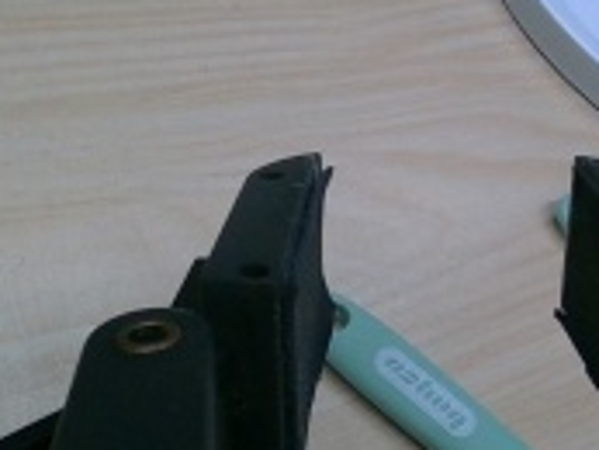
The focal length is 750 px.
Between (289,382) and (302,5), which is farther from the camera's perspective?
(302,5)

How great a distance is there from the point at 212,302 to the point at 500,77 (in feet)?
0.549

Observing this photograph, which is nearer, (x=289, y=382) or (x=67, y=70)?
(x=289, y=382)

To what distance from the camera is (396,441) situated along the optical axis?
0.502 ft

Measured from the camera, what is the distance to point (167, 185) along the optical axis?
7.04 inches

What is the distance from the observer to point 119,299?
16.1 centimetres

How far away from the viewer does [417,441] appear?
0.154m

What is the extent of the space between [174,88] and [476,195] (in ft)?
0.269

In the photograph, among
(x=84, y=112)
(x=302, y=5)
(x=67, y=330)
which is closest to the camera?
(x=67, y=330)

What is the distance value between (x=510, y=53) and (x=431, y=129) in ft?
0.159

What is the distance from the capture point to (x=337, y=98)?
0.205 metres

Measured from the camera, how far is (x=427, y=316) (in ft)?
0.562

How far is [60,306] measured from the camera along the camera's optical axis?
15.8 cm

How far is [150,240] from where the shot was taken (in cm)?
17.0

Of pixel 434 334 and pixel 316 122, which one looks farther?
pixel 316 122

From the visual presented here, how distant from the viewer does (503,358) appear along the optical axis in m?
0.169

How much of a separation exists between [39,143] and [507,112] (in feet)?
0.411

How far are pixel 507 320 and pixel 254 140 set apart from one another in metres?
0.076

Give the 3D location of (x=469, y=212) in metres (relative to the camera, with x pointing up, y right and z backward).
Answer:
(0.003, 0.044, -0.191)

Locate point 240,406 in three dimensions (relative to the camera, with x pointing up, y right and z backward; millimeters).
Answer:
(-20, -6, -83)

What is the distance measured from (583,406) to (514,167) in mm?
69

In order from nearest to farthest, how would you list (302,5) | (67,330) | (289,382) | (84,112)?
(289,382), (67,330), (84,112), (302,5)

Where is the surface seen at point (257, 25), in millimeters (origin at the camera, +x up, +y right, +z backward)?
(56, -11, -214)
